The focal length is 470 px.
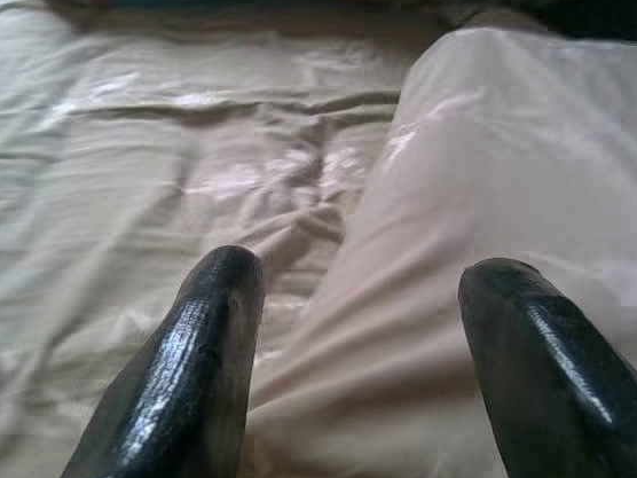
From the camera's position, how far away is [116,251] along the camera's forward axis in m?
0.402

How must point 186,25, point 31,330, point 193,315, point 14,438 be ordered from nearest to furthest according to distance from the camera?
point 193,315 → point 14,438 → point 31,330 → point 186,25

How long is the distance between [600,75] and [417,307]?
0.402 metres

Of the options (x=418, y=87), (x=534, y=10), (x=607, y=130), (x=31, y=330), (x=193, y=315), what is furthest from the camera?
(x=534, y=10)

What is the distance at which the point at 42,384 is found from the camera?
1.021ft

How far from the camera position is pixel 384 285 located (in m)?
0.274

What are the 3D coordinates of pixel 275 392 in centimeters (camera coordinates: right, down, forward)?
(-2.1, 7.5, 22.5)

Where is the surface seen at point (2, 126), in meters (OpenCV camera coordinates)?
(-0.343, -0.122, 0.509)

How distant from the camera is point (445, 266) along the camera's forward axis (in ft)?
0.928

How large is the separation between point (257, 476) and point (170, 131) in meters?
0.425

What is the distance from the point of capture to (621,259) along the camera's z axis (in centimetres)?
28.7

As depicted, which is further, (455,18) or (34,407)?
(455,18)

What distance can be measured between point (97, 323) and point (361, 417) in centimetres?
23.2

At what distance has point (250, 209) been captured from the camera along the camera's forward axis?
18.08 inches

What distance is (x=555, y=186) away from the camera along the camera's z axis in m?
0.348

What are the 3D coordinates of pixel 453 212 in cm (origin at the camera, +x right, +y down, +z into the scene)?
(9.5, -1.9, 32.5)

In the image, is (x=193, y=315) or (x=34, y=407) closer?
(x=193, y=315)

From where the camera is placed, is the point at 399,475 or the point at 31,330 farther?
the point at 31,330

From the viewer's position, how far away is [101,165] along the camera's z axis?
0.483 m

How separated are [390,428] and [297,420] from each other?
0.042 meters

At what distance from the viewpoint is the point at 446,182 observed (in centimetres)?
35.5

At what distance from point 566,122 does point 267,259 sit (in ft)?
0.971

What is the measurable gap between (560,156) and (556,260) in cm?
13.2
